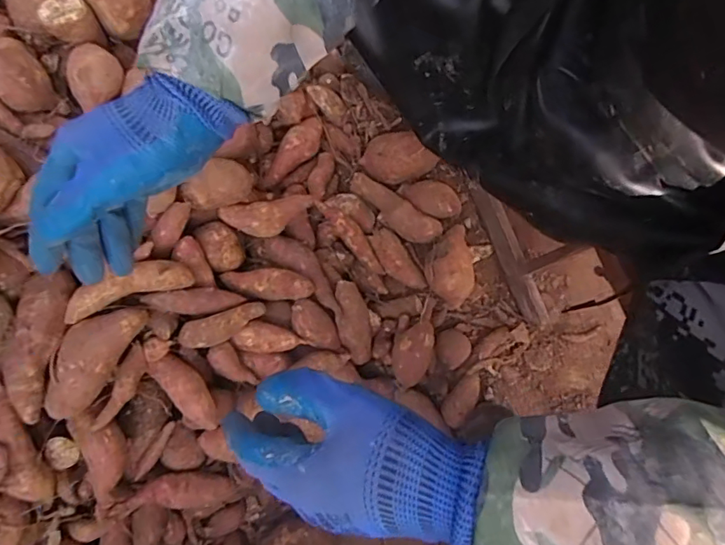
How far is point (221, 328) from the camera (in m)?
0.60
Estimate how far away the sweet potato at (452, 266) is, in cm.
74.0
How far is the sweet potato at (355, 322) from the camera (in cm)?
68.8
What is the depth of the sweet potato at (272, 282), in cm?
66.4
